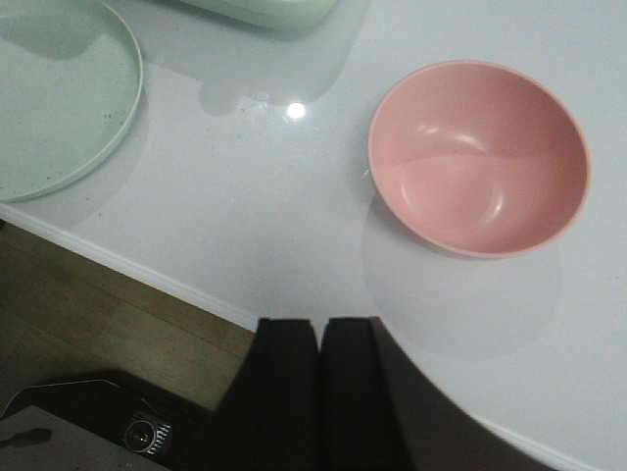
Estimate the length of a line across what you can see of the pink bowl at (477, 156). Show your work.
Actual size ~ 13.3 cm
Edges: (400, 81), (555, 236)
Size in pixels = sqrt((555 - 400)**2 + (236 - 81)**2) = 219 px
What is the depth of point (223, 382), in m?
1.044
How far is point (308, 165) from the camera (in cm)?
35.5
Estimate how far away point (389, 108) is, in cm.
31.6
